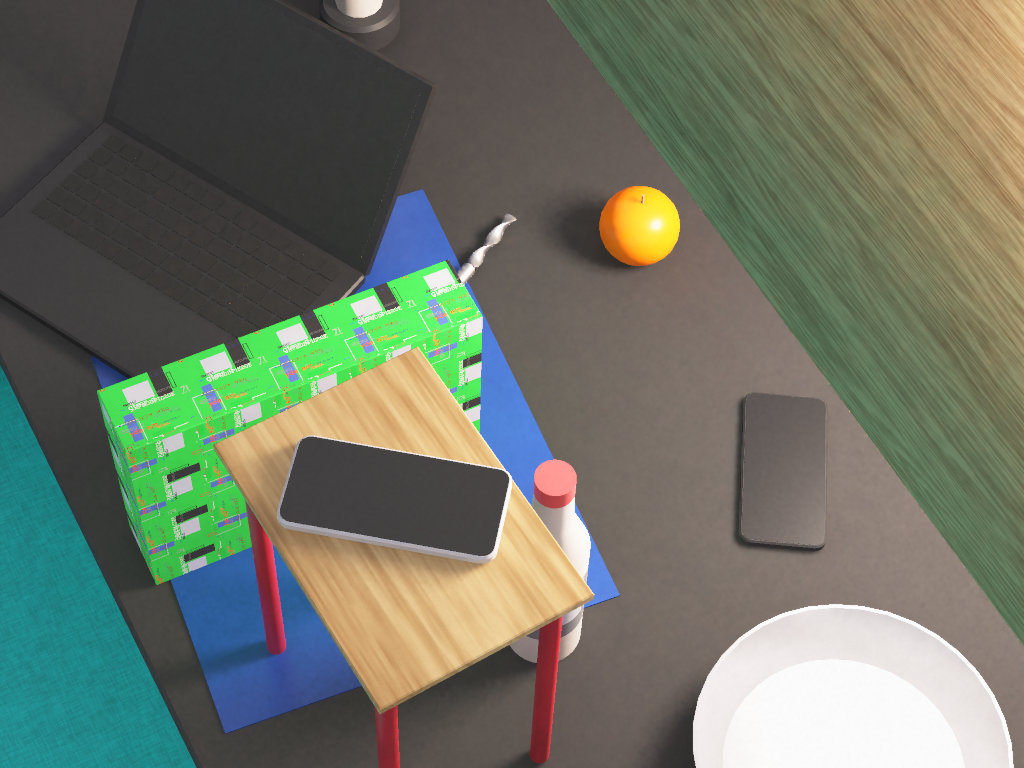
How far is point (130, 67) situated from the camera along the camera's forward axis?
192.6 centimetres

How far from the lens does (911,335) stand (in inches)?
83.35

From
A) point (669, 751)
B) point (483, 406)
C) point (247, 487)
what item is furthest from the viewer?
point (483, 406)

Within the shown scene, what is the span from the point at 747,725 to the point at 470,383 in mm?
342

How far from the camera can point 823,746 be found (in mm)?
1637

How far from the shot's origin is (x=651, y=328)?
1.858m

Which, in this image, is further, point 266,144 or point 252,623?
point 266,144

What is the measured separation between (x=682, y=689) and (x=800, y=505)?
194 millimetres

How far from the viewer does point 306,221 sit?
1.879 meters

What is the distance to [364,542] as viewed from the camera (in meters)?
1.408

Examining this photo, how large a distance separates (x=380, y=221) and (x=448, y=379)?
0.778 ft

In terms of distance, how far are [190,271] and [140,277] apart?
0.043 metres

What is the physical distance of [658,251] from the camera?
1858mm

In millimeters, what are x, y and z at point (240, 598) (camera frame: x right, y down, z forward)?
(-216, 171, 1698)

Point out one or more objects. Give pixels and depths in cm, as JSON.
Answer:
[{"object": "laptop", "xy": [216, 184], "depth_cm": 191.5}]

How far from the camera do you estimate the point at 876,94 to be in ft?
6.538

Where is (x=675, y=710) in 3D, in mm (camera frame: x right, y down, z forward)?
(127, 254, 1655)

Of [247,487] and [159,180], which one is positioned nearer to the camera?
[247,487]
